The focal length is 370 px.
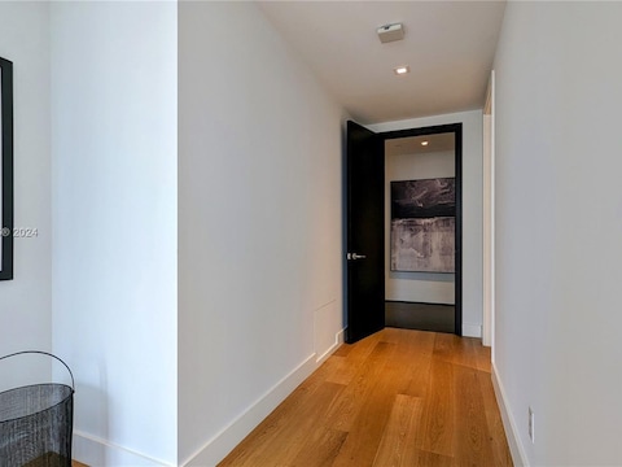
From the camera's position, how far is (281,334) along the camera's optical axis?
2507 millimetres

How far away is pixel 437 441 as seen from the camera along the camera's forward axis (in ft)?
6.73

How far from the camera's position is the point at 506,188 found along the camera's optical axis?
2218 millimetres

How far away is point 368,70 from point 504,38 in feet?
3.39

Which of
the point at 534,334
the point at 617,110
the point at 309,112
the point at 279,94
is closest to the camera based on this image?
the point at 617,110

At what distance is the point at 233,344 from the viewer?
1949mm

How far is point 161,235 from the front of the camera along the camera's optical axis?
5.14 feet

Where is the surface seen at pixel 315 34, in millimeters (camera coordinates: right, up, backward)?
(22, 1343, -2509)

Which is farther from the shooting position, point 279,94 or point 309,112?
point 309,112

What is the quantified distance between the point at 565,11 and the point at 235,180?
57.6 inches

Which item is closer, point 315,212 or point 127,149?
point 127,149

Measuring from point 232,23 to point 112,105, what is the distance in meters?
0.77

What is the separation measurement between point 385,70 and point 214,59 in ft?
5.73

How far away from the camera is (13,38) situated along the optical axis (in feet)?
5.64

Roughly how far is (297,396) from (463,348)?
1.97m

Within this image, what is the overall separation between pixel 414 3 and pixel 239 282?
1893mm

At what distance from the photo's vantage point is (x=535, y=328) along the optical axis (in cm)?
150

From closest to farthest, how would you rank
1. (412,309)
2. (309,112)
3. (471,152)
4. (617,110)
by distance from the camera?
(617,110)
(309,112)
(471,152)
(412,309)

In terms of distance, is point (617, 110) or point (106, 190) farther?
point (106, 190)

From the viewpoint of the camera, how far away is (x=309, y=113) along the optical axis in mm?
3037

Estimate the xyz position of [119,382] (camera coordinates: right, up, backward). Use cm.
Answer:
(-89, -69, -166)

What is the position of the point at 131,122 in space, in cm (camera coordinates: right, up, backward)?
(-82, 51, -164)

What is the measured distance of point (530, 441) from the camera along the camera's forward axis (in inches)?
61.9
